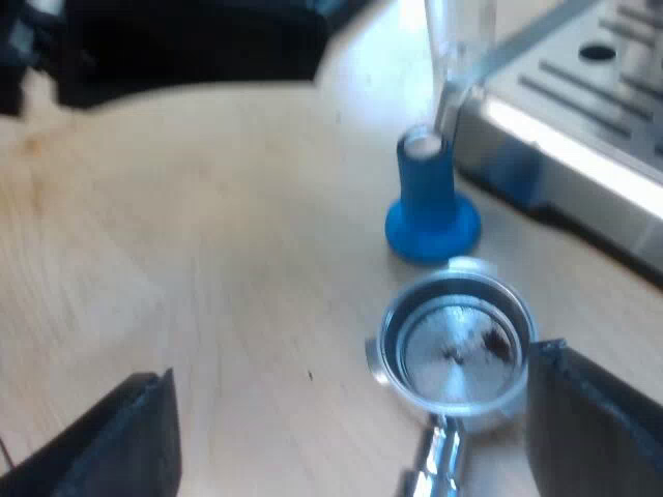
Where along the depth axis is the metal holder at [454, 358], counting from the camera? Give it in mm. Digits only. 252
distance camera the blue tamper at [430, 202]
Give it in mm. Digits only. 307
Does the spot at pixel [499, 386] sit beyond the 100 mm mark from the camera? Yes.
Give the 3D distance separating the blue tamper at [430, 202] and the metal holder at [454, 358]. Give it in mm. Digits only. 87
